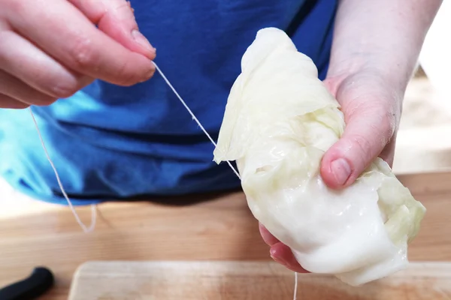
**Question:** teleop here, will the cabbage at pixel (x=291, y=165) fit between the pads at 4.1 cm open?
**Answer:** no

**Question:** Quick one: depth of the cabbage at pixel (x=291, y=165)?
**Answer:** 38.8 cm

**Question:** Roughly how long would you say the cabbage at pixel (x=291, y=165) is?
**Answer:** 14.5 cm

